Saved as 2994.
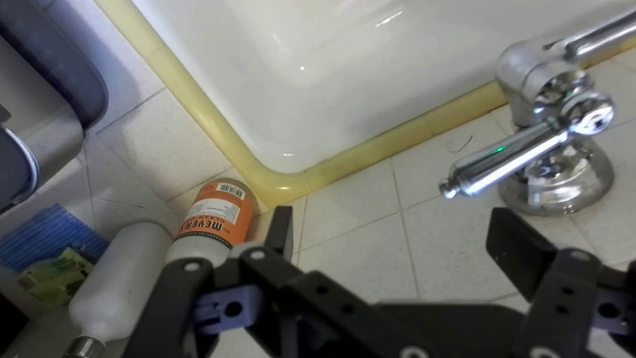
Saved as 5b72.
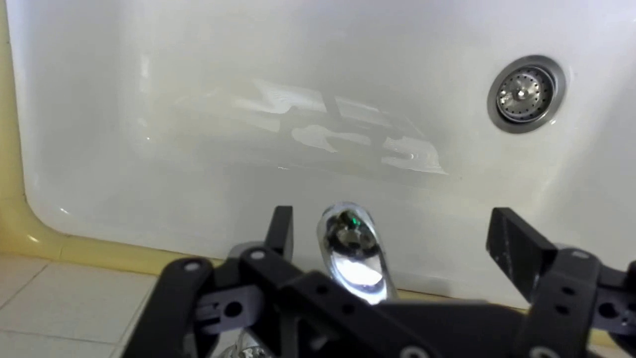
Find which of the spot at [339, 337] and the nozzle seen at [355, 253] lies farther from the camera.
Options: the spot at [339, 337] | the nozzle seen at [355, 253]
the nozzle seen at [355, 253]
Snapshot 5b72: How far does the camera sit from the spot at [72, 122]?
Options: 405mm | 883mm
405mm
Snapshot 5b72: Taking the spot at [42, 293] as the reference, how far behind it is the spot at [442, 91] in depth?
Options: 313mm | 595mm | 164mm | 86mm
164mm
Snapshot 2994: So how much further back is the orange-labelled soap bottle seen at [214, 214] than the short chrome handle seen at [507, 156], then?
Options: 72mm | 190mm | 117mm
190mm
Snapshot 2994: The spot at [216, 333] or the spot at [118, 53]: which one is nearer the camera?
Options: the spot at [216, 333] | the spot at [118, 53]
the spot at [216, 333]
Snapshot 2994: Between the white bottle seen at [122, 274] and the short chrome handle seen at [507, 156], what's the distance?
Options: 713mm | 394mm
394mm
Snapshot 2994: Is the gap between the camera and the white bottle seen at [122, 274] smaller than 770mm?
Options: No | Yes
Yes
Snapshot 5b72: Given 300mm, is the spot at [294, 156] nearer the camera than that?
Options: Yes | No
No
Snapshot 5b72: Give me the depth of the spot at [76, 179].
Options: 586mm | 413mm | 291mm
413mm
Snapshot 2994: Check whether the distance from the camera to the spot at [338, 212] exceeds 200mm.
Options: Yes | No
Yes
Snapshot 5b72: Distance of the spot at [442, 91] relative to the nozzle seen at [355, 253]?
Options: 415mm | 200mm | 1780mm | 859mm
415mm
